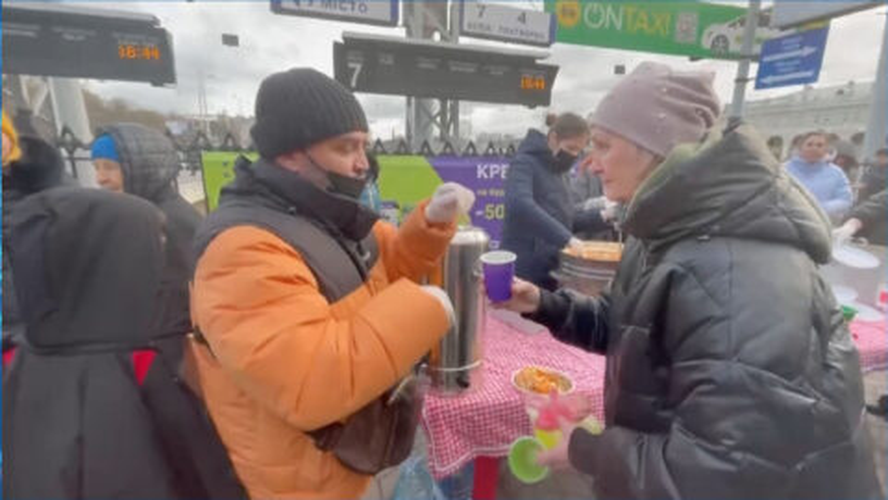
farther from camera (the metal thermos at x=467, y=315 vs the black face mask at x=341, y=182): the metal thermos
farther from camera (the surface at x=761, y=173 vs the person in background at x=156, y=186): the person in background at x=156, y=186
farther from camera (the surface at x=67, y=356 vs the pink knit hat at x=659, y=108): the surface at x=67, y=356
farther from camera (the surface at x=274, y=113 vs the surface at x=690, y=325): the surface at x=274, y=113
